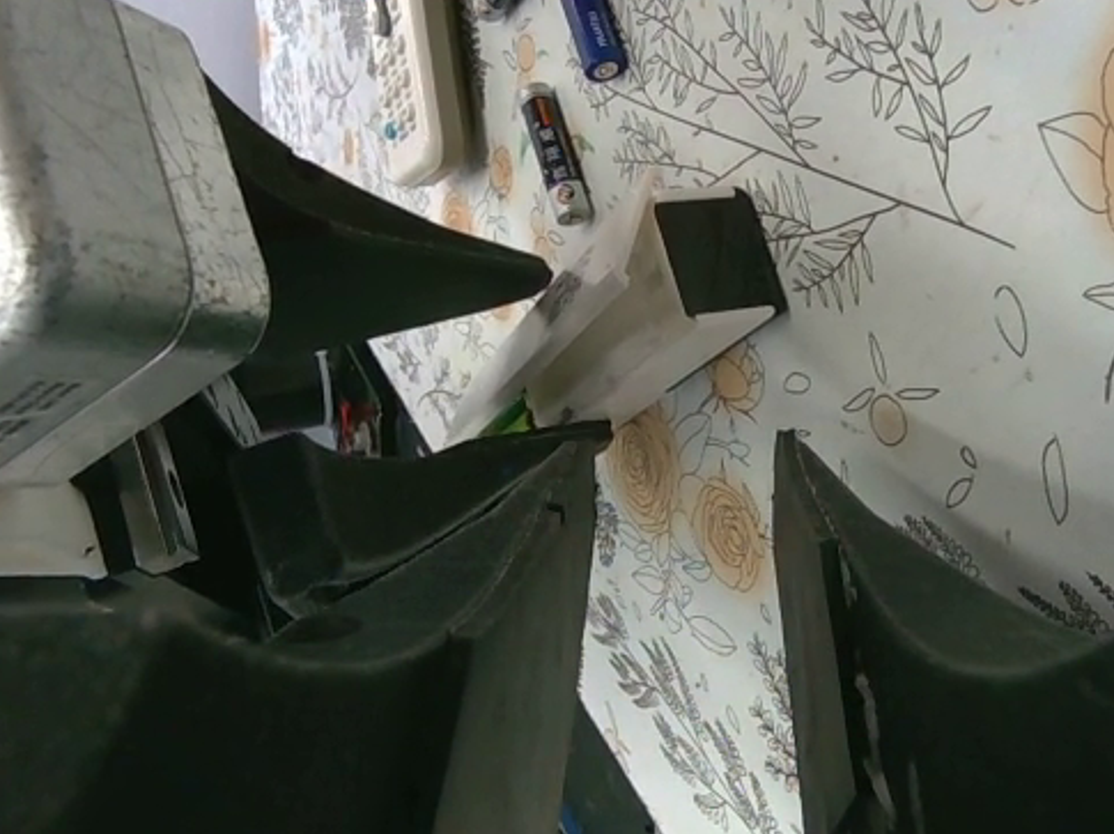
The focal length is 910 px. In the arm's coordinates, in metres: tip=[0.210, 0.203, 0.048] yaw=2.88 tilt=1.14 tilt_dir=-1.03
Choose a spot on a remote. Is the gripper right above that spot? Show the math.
Remote: pixel (423, 120)
Where the gripper would land: (857, 424)
Error right in the image ≈ -0.184 m
Error up in the image ≈ 0.061 m
Image right, in the arm's axes = (cos(yaw), sin(yaw)) = (cos(2.88), sin(2.88)) = (-0.966, 0.259)
Image up, in the arm's axes = (-sin(yaw), cos(yaw)) = (-0.259, -0.966)
Move = error right * image right + error up * image up = -0.184 * (-0.966, 0.259) + 0.061 * (-0.259, -0.966) = (0.162, -0.107) m
Goal = tip + move = (0.210, 0.203) + (0.162, -0.107) = (0.372, 0.096) m
Length of the move = sqrt(0.162^2 + (-0.107)^2) = 0.194 m
Lined up (within 0.02 m)? 0.194 >= 0.02, so no
